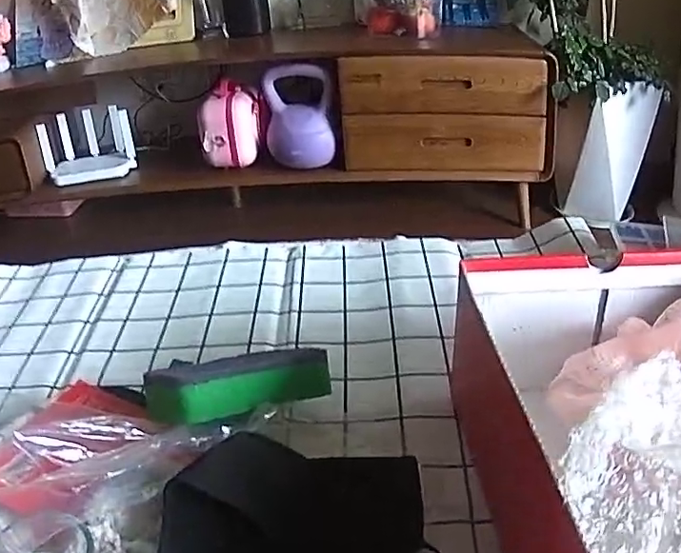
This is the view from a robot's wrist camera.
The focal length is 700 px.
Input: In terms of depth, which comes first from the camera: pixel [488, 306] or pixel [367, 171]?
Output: Pixel [488, 306] is the nearer one.
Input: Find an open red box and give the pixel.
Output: [516, 470]
